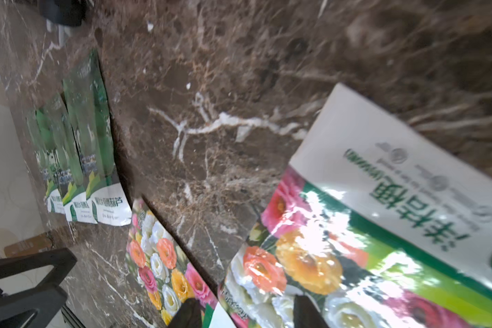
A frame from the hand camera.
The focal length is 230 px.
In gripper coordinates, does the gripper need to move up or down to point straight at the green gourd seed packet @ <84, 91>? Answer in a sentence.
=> In the gripper's frame, pointing straight at the green gourd seed packet @ <84, 91> requires the gripper to move up.
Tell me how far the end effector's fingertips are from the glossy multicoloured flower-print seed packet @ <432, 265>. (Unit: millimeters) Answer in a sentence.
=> The Euclidean distance from the gripper fingertips to the glossy multicoloured flower-print seed packet @ <432, 265> is 81 mm.
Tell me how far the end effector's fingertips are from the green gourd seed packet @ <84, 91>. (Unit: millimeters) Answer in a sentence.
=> The Euclidean distance from the gripper fingertips to the green gourd seed packet @ <84, 91> is 283 mm.
